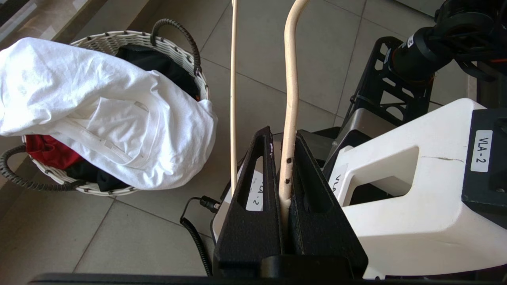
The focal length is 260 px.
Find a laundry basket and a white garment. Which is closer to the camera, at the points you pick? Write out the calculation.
Laundry basket: pixel (104, 42), depth ≈ 57.9 cm
White garment: pixel (80, 97), depth ≈ 42.6 cm
Compare the depths: 42.6 < 57.9
Answer: white garment
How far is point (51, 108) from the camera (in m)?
0.41
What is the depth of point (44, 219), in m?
0.72
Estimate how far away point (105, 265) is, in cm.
71.9
